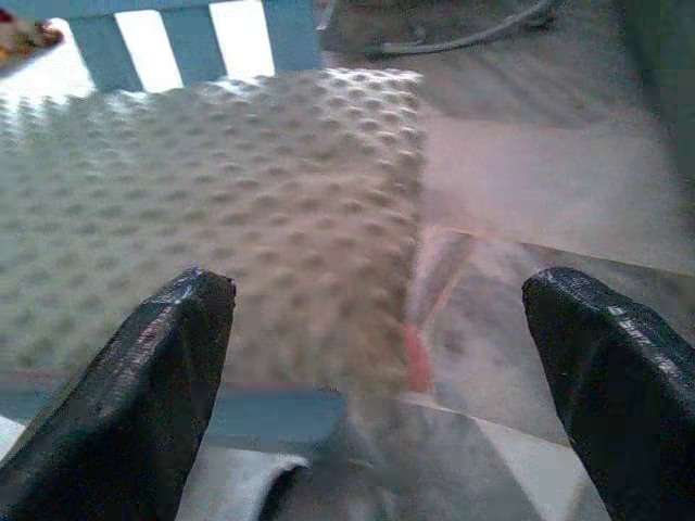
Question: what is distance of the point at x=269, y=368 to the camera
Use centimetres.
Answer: About 19.7 centimetres.

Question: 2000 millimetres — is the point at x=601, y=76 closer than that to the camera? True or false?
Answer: True.

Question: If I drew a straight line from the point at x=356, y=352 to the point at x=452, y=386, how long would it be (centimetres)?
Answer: About 45.8 centimetres.

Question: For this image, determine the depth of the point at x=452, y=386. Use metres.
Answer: About 0.613 metres.

